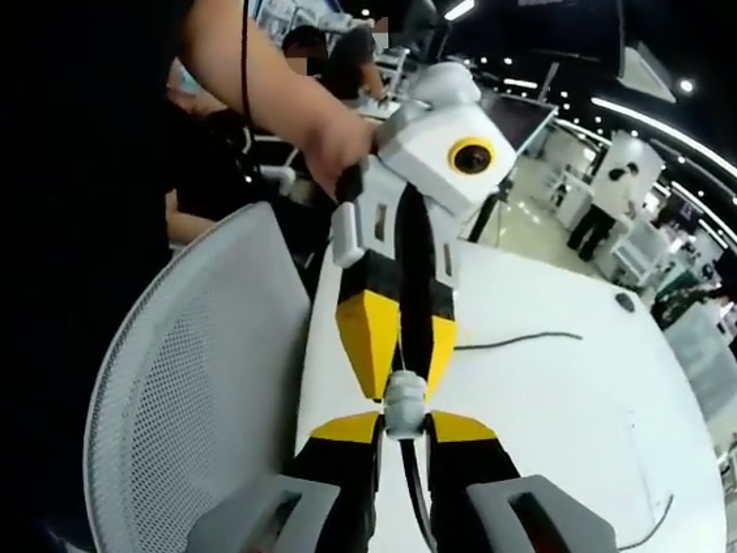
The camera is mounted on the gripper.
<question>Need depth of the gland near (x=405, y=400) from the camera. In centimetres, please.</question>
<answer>11.0</answer>
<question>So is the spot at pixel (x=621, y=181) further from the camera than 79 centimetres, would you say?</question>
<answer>yep</answer>
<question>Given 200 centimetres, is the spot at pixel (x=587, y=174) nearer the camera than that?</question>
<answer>nope</answer>
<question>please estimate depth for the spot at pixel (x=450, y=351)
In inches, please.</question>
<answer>5.6</answer>
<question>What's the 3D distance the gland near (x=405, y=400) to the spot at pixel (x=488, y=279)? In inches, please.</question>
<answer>19.2</answer>
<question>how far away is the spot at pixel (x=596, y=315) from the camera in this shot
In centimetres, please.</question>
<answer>53.7</answer>
